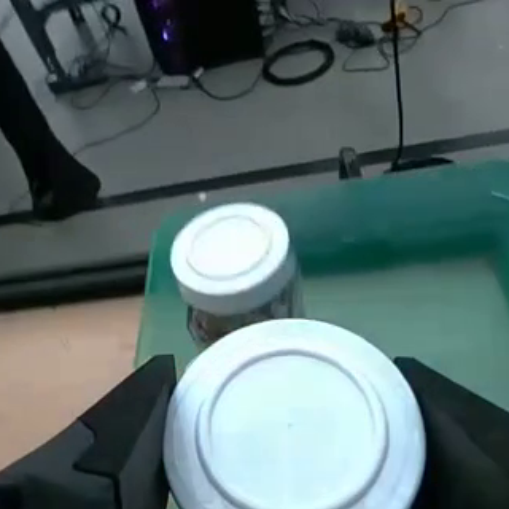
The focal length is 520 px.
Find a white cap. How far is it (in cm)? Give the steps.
Pixel: (231, 260)
Edge pixels: (173, 273), (289, 244)
Size in the image = √((289 - 173)² + (273 - 244)²) = 120 px
Actual size ≈ 4.4 cm
Distance = focal length · actual size / size in the image = 520 · 4.4 / 120 = 19.1 cm
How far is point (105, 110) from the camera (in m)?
2.223
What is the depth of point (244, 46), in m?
2.199
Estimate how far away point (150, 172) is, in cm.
186.7
